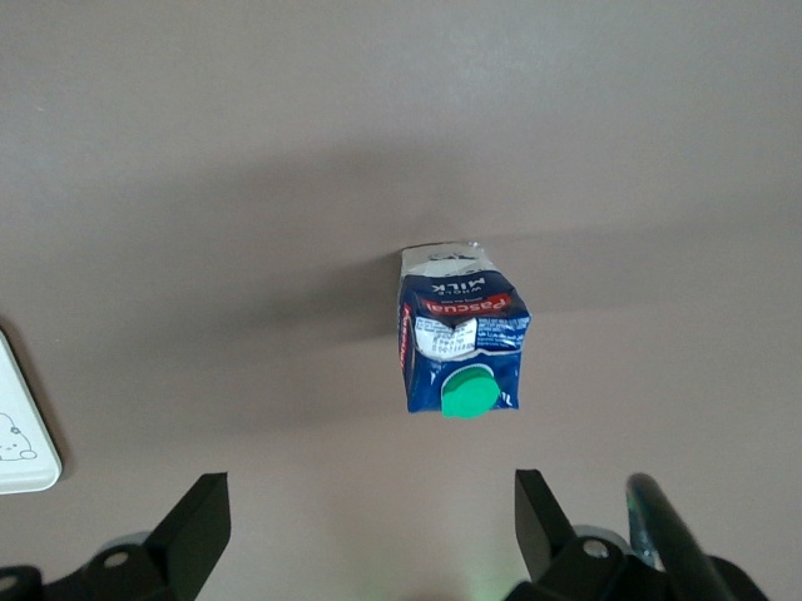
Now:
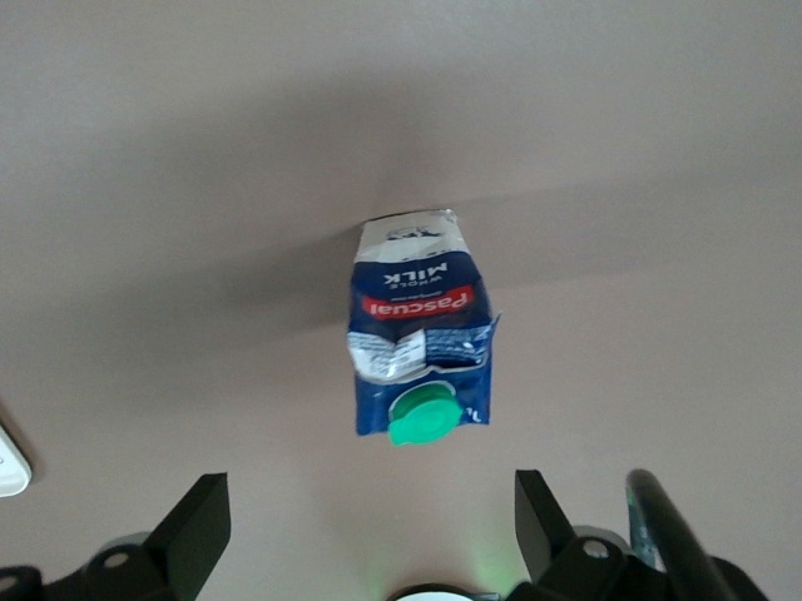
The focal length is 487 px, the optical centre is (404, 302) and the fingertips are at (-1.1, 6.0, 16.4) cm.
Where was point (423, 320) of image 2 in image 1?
[472, 314]
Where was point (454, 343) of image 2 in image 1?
[499, 331]
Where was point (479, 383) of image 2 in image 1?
[514, 370]
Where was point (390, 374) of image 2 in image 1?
[447, 353]
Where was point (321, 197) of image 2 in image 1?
[367, 226]
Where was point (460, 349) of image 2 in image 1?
[504, 336]
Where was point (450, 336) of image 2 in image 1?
[497, 324]
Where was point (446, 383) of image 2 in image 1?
[488, 368]
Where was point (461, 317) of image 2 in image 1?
[503, 313]
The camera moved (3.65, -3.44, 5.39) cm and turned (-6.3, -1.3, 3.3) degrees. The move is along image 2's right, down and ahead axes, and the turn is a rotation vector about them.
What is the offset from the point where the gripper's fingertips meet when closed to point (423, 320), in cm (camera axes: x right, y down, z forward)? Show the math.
Match in image 1: (472, 314)
Lens distortion: small
With the camera's turn undone = (472, 314) rotated by (6.3, 1.3, -3.3) degrees = (483, 256)
Shift in y = 256 − 320 = -64 px
Pixels from centre = 256 − 302 = -46 px
Depth = (focal length × move down − pixels from centre × move ahead) ÷ shift = (487 × (-3.44) − (-46) × 5.39) ÷ (-64) = (-1675.28 − (-247.94)) ÷ (-64) = -1427.34 ÷ (-64) = 22.3 cm
Right of the camera = (x − centre x) × depth ÷ focal length = (423 − 404) × 22.3 ÷ 487 = 0.9 cm
Down from the camera = (y − centre y) × depth ÷ focal length = (320 − 302) × 22.3 ÷ 487 = 0.8 cm
From the fingertips = (right, down, depth) − fingertips = (0.9, 0.8, 22.3) − (-1.1, 6.0, 16.4) = (2.0, -5.2, 5.9) cm
Between the fingers? no
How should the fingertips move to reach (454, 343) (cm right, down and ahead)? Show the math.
Match in image 1: (499, 331)
Lens distortion: small
With the camera's turn undone = (499, 331) rotated by (6.3, 1.3, -3.3) degrees = (511, 272)
Shift in y = 272 − 343 = -71 px
Pixels from centre = 272 − 302 = -30 px
Depth = (focal length × move down − pixels from centre × move ahead) ÷ shift = (487 × (-3.44) − (-30) × 5.39) ÷ (-71) = (-1675.28 − (-161.7)) ÷ (-71) = -1513.58 ÷ (-71) = 21.3 cm
Right of the camera = (x − centre x) × depth ÷ focal length = (454 − 404) × 21.3 ÷ 487 = 2.2 cm
Down from the camera = (y − centre y) × depth ÷ focal length = (343 − 302) × 21.3 ÷ 487 = 1.8 cm
From the fingertips = (right, down, depth) − fingertips = (2.2, 1.8, 21.3) − (-1.1, 6.0, 16.4) = (3.3, -4.2, 4.9) cm
Between the fingers? no
